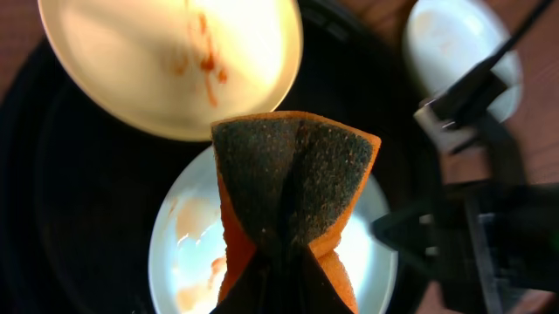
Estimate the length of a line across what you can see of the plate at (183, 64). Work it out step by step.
Real size: about 16.8 cm
Opposite edges: (66, 70), (297, 70)
Size in the image = 297 - 66 = 231 px
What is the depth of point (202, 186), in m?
0.221
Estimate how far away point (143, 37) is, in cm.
21.6
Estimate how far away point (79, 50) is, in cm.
18.5
